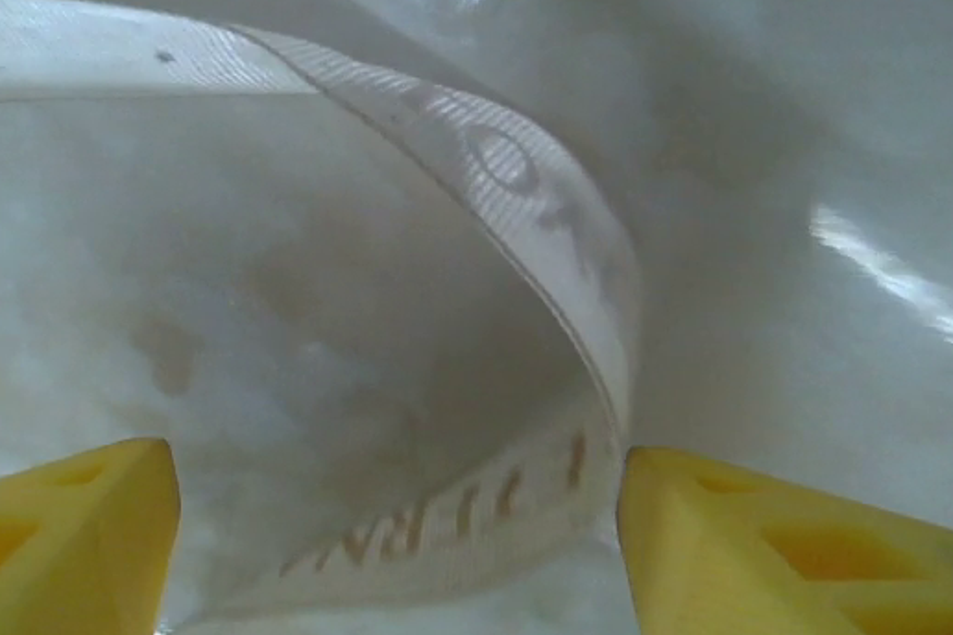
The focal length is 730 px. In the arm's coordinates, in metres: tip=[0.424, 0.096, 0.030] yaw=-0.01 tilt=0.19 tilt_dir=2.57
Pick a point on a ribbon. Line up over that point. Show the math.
Ribbon: at (534, 181)
Going straight down, the gripper lands at: (413, 416)
Offset right in the image ≈ 0.015 m
Offset up in the image ≈ 0.038 m
Image right, in the arm's axes = (cos(yaw), sin(yaw)) = (cos(-0.01), sin(-0.01)) = (1.000, -0.010)
Image up, in the arm's axes = (-sin(yaw), cos(yaw)) = (0.010, 1.000)
Move = offset right × image right + offset up × image up = 0.015 × (1.000, -0.010) + 0.038 × (0.010, 1.000) = (0.015, 0.038) m
Target = tip + move = (0.424, 0.096) + (0.015, 0.038) = (0.439, 0.134) m
Distance to move = √(0.015² + 0.038²) = 0.041 m
Lined up to begin with (within 0.02 m)? 0.041 ≥ 0.02, so no
